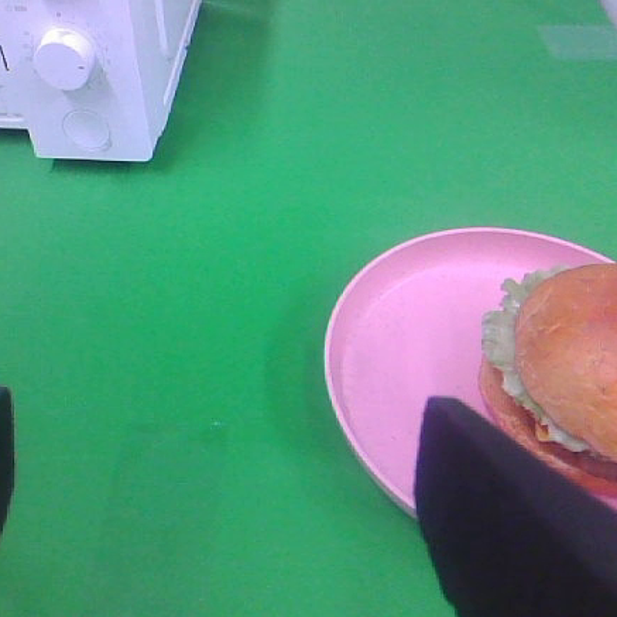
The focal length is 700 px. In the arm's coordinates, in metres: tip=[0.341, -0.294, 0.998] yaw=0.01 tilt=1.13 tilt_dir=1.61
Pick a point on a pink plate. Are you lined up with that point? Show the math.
Pink plate: at (404, 340)
Where the gripper would land if lowered vertically: below the image
Offset right in the image ~ 0.103 m
Offset up in the image ~ 0.192 m
Image right, in the arm's axes = (cos(yaw), sin(yaw)) = (cos(0.01), sin(0.01)) = (1.000, 0.010)
Image up, in the arm's axes = (-sin(yaw), cos(yaw)) = (-0.010, 1.000)
Move = offset right * image right + offset up * image up = 0.103 * (1.000, 0.010) + 0.192 * (-0.010, 1.000) = (0.101, 0.193) m
Goal = tip + move = (0.341, -0.294) + (0.101, 0.193) = (0.442, -0.101) m
Length of the move = sqrt(0.101**2 + 0.193**2) = 0.218 m
Lined up (within 0.02 m)? 0.218 >= 0.02, so no
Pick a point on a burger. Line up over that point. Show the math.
Burger: at (596, 367)
Where the gripper would land if lowered vertically: below the image
Offset right in the image ~ 0.159 m
Offset up in the image ~ 0.115 m
Image right, in the arm's axes = (cos(yaw), sin(yaw)) = (cos(0.01), sin(0.01)) = (1.000, 0.010)
Image up, in the arm's axes = (-sin(yaw), cos(yaw)) = (-0.010, 1.000)
Move = offset right * image right + offset up * image up = 0.159 * (1.000, 0.010) + 0.115 * (-0.010, 1.000) = (0.158, 0.117) m
Goal = tip + move = (0.341, -0.294) + (0.158, 0.117) = (0.499, -0.177) m
Length of the move = sqrt(0.158**2 + 0.117**2) = 0.197 m
Lined up before the move (within 0.02 m)? 0.197 >= 0.02, so no
